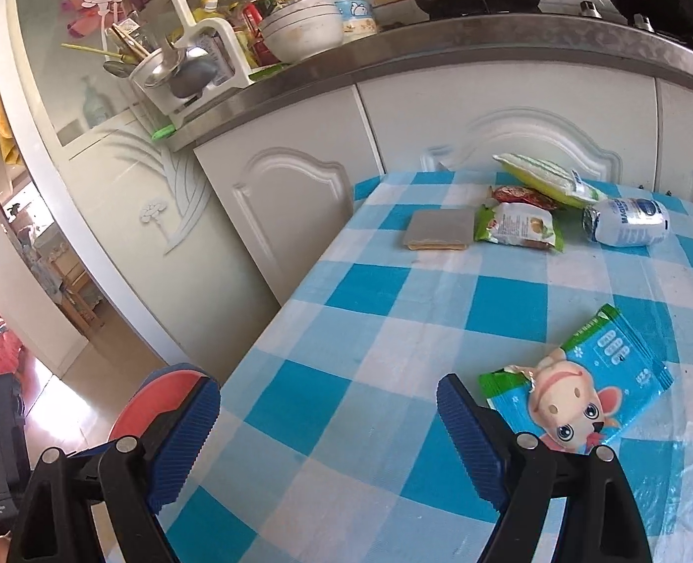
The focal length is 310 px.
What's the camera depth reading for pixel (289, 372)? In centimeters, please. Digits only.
20.4
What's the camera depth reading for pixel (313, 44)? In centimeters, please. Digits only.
34.6
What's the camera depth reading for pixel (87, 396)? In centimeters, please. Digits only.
124.9
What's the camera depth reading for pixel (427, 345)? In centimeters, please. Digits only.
18.8
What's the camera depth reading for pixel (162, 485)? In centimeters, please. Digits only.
5.8
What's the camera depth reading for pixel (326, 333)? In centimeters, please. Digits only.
22.3
